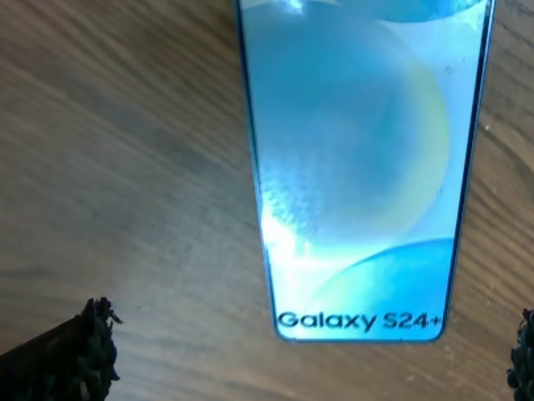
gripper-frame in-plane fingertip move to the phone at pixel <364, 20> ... right: 1 centimeter / up: 6 centimeters
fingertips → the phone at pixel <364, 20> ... 9 centimeters
